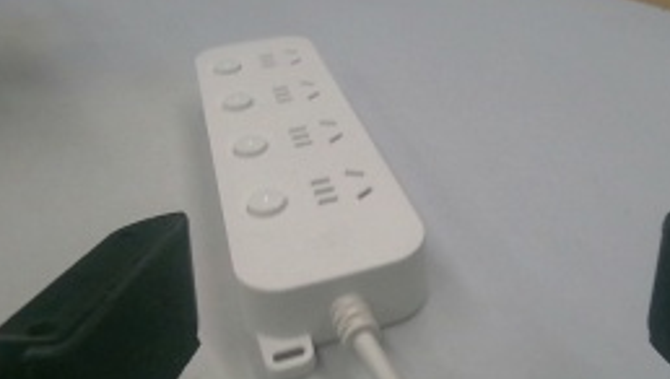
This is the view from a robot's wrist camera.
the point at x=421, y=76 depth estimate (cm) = 36
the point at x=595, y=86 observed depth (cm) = 34
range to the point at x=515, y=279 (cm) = 22
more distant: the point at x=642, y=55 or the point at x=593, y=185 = point at x=642, y=55
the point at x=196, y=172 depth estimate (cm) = 29
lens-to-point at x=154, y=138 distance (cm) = 32
